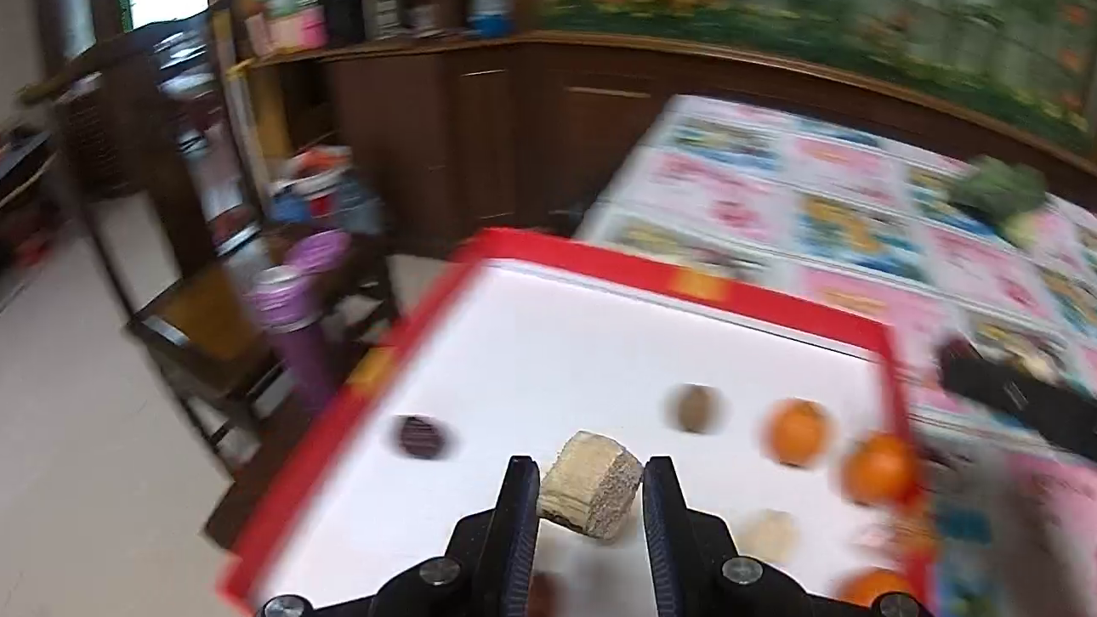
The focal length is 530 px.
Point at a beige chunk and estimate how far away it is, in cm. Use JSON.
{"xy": [588, 487], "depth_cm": 11.2}
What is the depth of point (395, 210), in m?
1.617
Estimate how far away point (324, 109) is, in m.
1.742
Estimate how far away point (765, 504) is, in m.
0.218
